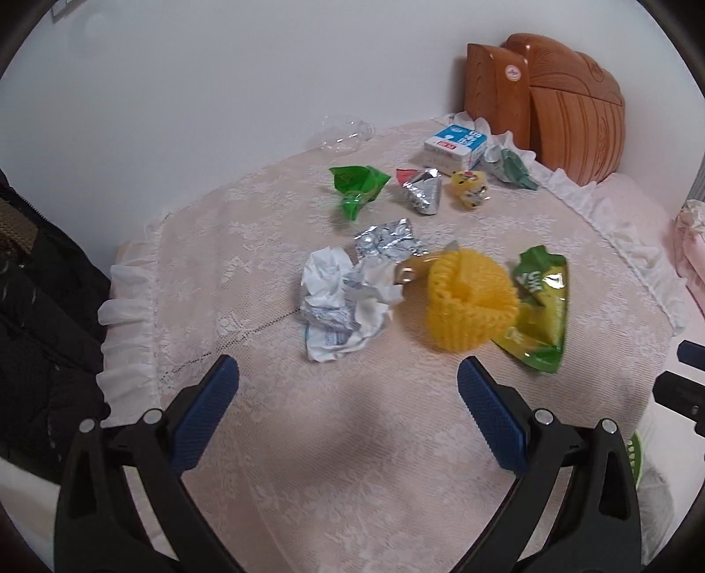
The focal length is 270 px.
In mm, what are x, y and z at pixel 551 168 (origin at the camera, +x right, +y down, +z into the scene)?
(514, -299, 492)

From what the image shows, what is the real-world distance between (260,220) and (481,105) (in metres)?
0.485

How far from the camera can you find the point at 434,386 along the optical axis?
7.31 inches

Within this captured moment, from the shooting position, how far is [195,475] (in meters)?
0.155

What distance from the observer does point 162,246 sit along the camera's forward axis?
12.94 inches

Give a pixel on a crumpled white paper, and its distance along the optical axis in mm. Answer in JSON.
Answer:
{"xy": [344, 304], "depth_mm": 206}

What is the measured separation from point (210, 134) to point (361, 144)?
0.253 metres

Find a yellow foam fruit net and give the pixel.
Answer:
(471, 300)

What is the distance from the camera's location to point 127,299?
271 mm

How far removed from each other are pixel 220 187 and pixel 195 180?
0.047 metres

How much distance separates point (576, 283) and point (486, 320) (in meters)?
0.157

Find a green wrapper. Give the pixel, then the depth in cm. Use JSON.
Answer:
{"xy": [359, 185], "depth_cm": 28.7}

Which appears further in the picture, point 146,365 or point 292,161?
point 292,161

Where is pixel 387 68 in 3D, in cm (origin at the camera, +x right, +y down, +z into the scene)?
(7.2, -39.1, 36.7)

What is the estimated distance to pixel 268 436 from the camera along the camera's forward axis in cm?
17.7

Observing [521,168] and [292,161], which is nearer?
[521,168]

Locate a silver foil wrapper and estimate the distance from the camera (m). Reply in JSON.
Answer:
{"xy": [422, 189], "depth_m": 0.289}

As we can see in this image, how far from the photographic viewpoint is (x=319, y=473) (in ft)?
0.517

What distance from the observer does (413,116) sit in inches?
18.15

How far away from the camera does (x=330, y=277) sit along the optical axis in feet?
0.721

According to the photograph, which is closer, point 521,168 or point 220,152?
point 521,168
